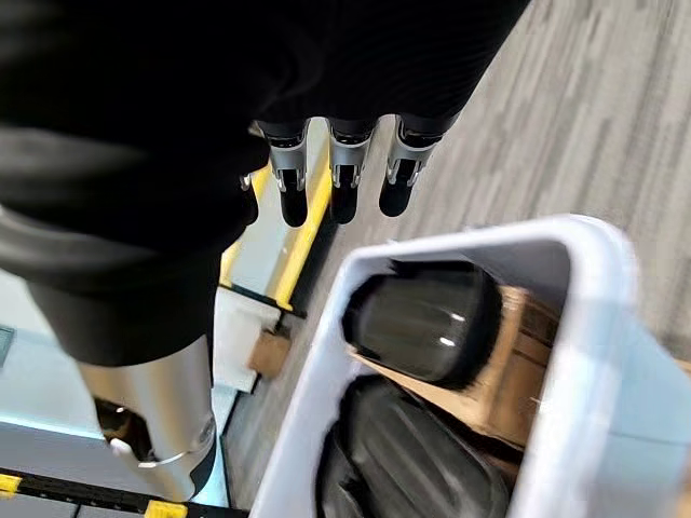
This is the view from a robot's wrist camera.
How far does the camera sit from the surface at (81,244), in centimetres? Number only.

5

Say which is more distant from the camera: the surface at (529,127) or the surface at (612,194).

surface at (529,127)

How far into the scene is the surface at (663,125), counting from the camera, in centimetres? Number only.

59

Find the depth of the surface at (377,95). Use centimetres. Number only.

8

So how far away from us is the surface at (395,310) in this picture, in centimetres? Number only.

40

